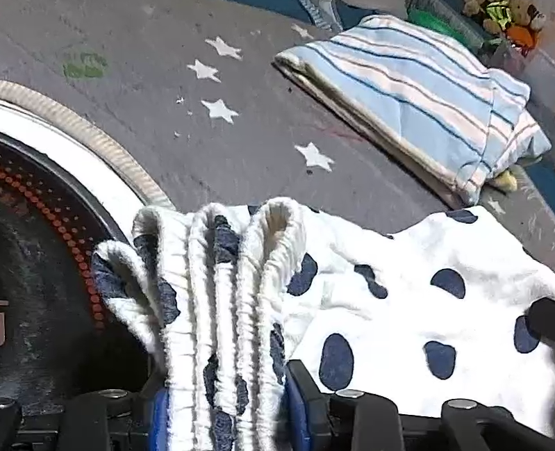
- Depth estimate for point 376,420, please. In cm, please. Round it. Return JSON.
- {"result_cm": 9}
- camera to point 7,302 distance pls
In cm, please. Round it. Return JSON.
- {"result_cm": 19}
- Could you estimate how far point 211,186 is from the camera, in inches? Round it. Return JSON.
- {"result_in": 11}
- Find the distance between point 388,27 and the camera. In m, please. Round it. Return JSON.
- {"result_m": 0.51}
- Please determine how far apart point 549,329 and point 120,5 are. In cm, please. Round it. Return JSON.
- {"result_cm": 37}
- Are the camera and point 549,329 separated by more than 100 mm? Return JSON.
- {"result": true}
